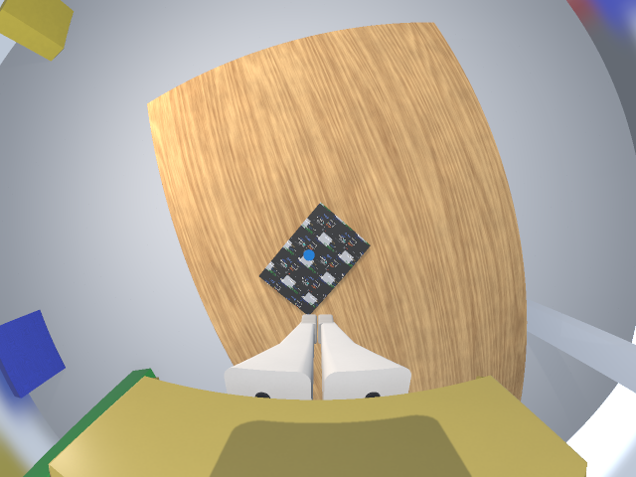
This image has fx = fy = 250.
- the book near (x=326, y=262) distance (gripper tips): 28.7 cm.
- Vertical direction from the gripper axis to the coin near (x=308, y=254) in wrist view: Up.
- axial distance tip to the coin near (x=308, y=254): 28.3 cm.
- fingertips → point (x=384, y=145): 39.3 cm.
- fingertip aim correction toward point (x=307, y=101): 1.9 cm to the left and 30.9 cm up.
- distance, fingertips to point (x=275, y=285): 29.9 cm.
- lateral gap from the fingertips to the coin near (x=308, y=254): 1.6 cm to the left.
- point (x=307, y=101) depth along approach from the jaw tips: 29.1 cm.
